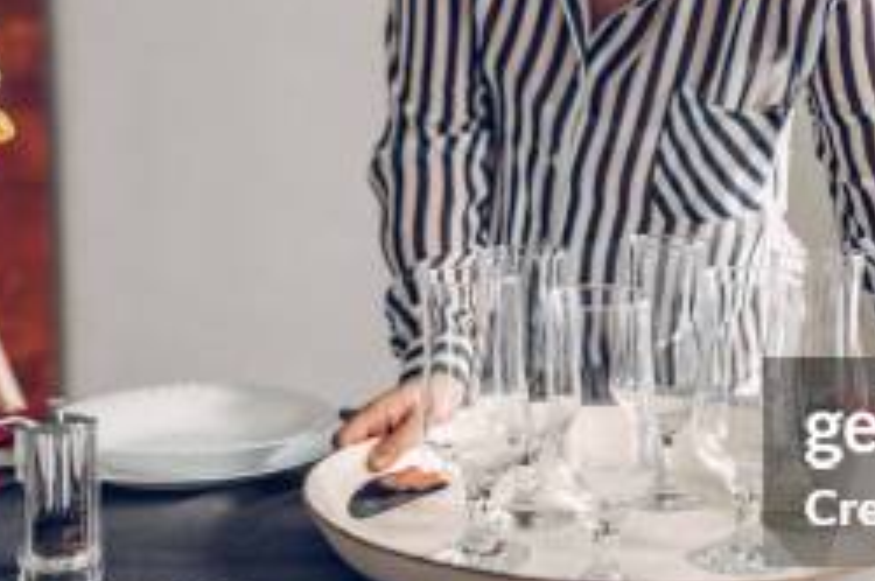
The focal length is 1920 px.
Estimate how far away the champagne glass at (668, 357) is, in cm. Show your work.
Endpoints: (663, 235), (663, 510)
Real span ≈ 17.3 cm
Span in pixels = 510 - 235 = 275 px
Distance from the camera = focal length * real span / span in pixels = 1920 * 17.3 / 275 = 120.8 cm
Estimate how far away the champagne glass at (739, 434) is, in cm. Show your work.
Endpoints: (767, 258), (743, 575)
Real span ≈ 20.0 cm
Span in pixels = sqrt((767 - 743)^2 + (575 - 258)^2) = 318 px
Distance from the camera = focal length * real span / span in pixels = 1920 * 20.0 / 318 = 120.8 cm
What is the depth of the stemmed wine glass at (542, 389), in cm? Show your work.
Endpoints: (542, 251), (542, 528)
Real span ≈ 17.4 cm
Span in pixels = 528 - 251 = 277 px
Distance from the camera = focal length * real span / span in pixels = 1920 * 17.4 / 277 = 120.6 cm
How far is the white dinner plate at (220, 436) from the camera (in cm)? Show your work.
Endpoints: (96, 445), (339, 420)
Real span ≈ 20.2 cm
Span in pixels = sqrt((339 - 96)^2 + (445 - 420)^2) = 244 px
Distance from the camera = focal length * real span / span in pixels = 1920 * 20.2 / 244 = 159.0 cm
